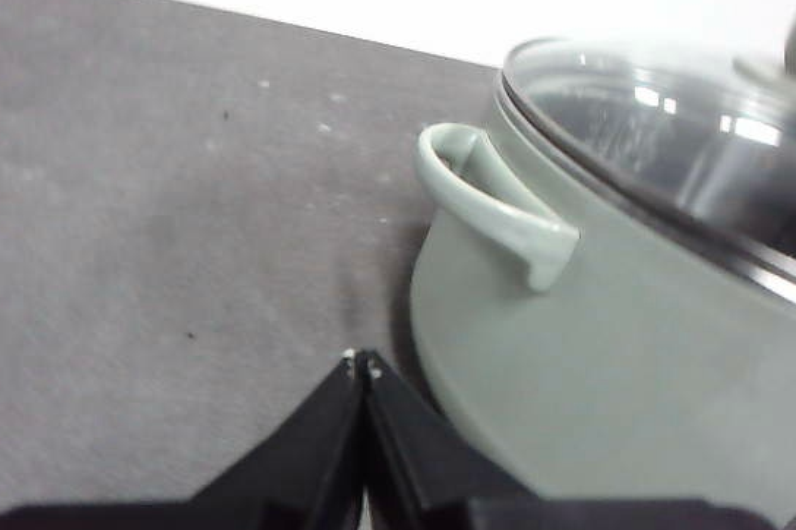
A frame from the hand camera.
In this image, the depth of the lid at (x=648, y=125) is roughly 35.2cm.
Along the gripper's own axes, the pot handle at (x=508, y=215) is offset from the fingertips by 4.5cm right, 0.7cm up and 7.9cm forward.
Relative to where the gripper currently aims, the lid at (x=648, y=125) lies 15.1cm right and 0.5cm up.
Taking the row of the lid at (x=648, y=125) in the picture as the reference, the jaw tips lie below it.
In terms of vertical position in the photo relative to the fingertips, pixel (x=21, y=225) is further up.
